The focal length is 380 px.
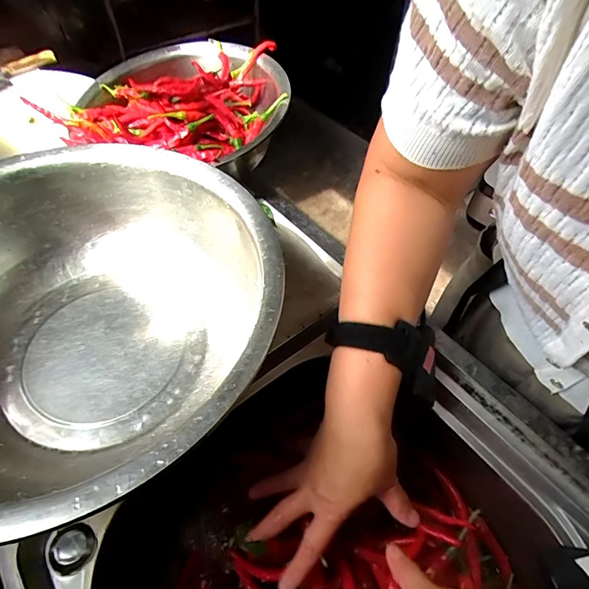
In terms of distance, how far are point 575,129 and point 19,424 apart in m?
0.457

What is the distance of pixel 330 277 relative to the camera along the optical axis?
46.2 cm

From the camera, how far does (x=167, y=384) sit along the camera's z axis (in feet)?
1.222

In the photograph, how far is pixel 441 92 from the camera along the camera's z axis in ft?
0.755

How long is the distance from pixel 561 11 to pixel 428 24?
7.2 centimetres

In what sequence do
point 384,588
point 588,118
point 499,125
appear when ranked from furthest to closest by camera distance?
point 384,588, point 499,125, point 588,118

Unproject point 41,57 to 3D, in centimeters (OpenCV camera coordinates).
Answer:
(-57.3, -53.5, 86.8)

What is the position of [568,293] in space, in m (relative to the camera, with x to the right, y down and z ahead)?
(0.175, -0.001, 0.246)

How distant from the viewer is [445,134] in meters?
0.248

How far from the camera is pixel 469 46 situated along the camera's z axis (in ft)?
0.663

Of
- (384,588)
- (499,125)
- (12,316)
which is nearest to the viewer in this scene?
(499,125)

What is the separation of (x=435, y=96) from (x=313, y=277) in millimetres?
259

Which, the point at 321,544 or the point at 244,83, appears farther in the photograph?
the point at 244,83

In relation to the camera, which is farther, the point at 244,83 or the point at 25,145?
the point at 25,145

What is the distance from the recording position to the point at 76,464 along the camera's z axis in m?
0.320

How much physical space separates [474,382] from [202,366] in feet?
0.879

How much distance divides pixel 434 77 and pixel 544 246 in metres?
0.124

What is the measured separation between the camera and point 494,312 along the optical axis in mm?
430

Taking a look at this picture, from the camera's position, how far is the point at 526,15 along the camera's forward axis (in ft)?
0.598

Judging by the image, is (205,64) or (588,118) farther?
(205,64)

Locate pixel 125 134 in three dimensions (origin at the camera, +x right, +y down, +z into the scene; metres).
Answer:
(-0.205, -0.194, 0.466)

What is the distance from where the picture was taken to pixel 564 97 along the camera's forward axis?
0.183 meters

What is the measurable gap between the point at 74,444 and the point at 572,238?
0.403 m
